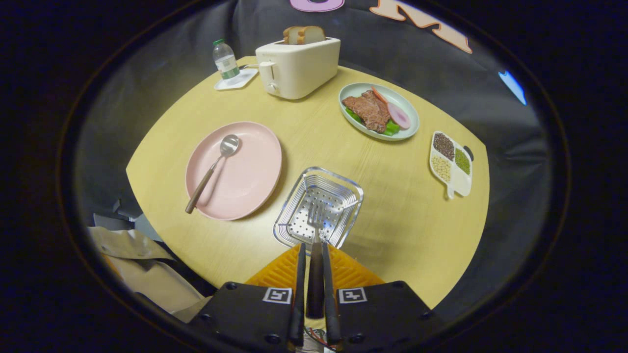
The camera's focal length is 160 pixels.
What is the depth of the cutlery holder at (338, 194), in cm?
27.3
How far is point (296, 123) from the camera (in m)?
0.324
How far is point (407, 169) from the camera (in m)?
0.296
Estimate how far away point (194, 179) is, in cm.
26.2
